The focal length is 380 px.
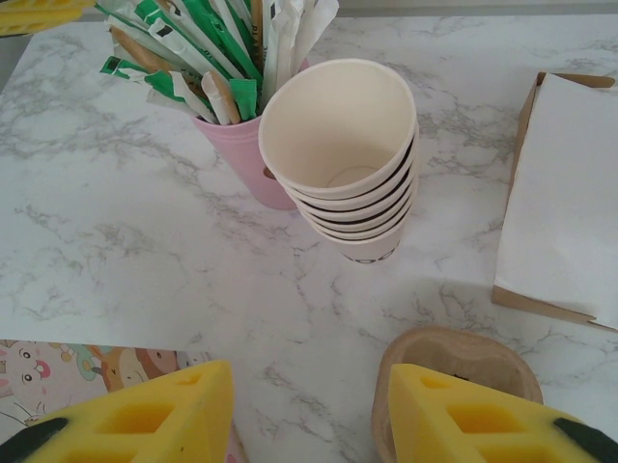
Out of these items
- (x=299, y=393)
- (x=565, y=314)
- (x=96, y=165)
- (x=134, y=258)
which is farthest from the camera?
(x=96, y=165)

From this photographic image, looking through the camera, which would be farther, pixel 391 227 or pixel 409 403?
pixel 391 227

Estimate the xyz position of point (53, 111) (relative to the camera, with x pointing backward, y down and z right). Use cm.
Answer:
(-55.7, -18.2, -37.7)

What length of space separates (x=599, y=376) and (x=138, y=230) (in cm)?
47.5

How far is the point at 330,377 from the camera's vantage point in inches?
13.71

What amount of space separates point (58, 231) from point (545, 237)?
1.759ft

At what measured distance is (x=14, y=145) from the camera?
1.811ft

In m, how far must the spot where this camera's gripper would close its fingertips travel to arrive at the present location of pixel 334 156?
0.18

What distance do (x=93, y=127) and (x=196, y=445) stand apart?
569 millimetres

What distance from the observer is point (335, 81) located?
0.23 meters

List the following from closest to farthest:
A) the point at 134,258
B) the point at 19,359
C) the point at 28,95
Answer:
1. the point at 19,359
2. the point at 134,258
3. the point at 28,95

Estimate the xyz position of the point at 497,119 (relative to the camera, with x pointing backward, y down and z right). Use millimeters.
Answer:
(-395, -121, 197)

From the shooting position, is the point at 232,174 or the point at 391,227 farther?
the point at 232,174

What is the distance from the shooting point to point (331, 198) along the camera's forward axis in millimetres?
207

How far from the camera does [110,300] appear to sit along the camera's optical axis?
42.8 cm

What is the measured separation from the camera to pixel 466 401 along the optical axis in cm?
7.0

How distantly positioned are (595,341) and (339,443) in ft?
0.75

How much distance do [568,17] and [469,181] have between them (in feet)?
0.74

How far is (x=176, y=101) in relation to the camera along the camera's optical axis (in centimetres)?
24.3

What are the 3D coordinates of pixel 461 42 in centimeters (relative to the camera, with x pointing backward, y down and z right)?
(-43.6, -22.1, 17.5)

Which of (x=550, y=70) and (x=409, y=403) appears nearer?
(x=409, y=403)

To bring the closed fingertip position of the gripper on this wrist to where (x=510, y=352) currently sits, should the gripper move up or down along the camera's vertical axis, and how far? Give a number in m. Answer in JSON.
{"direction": "down", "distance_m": 0.046}

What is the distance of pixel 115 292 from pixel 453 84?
1.462ft

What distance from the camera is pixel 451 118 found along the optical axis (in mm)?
407

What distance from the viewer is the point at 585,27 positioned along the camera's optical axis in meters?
0.41

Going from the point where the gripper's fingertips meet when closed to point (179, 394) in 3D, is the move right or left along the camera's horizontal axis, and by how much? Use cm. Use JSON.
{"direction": "left", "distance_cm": 2.5}

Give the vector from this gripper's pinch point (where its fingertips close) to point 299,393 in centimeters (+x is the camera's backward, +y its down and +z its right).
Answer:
(-25.7, 11.1, -0.9)
